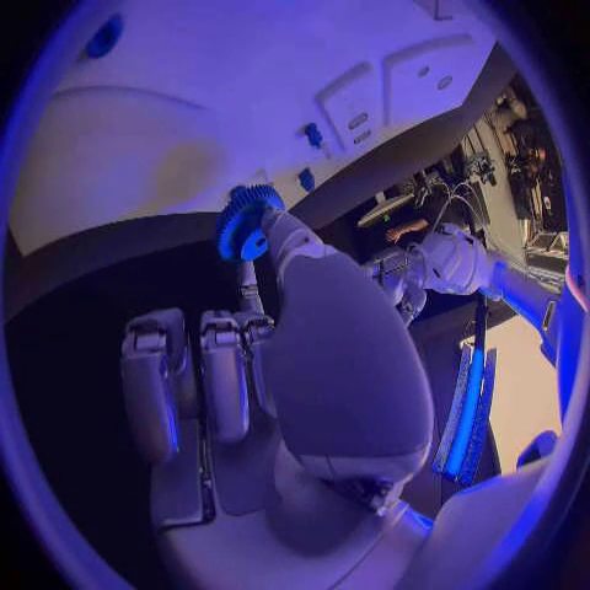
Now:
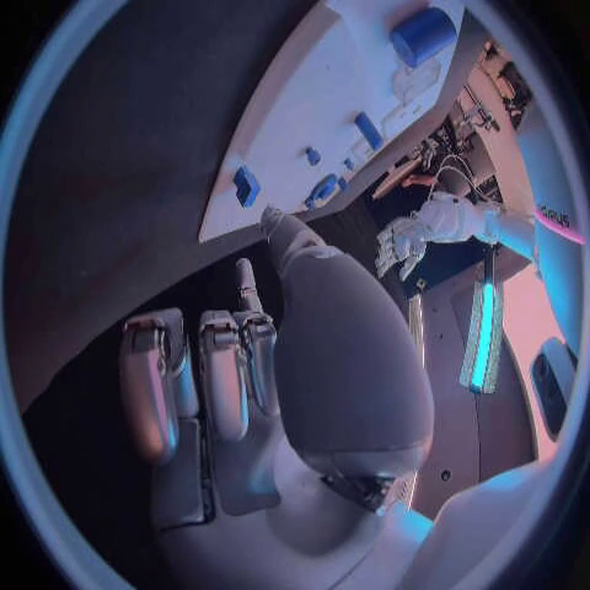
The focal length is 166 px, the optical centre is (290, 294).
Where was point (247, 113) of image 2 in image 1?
out of view
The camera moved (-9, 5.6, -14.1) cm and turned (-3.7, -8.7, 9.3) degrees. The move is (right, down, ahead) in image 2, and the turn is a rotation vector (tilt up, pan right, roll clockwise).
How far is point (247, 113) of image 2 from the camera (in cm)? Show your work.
Same point in image 1: out of view, so can't triangulate
Depth: about 9.1 cm
